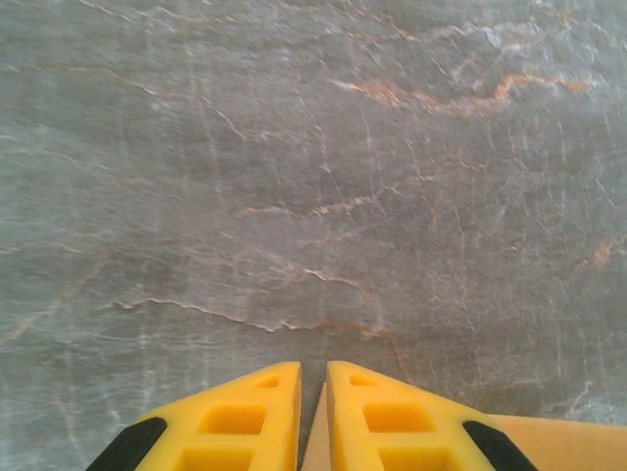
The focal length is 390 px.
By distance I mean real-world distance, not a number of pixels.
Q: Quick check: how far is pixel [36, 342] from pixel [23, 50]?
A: Looks like 0.09 m.
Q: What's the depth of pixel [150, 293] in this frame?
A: Roughly 0.13 m from the viewpoint.
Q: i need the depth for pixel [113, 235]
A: The camera is 0.12 m from pixel [113, 235].
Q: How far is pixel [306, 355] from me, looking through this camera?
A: It's about 0.15 m away.
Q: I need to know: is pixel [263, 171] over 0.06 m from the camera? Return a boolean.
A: True
